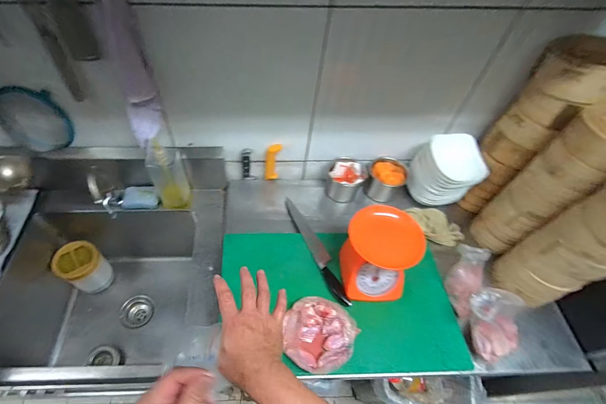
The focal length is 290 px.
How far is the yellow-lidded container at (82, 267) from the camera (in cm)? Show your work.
Endpoints: (57, 250), (111, 283)
Real size ≈ 25.2 cm
Size in the image = √((111 - 57)² + (283 - 250)²) = 63 px
Distance from the camera = focal length · real size / size in the image = 290 · 25.2 / 63 = 116.0 cm
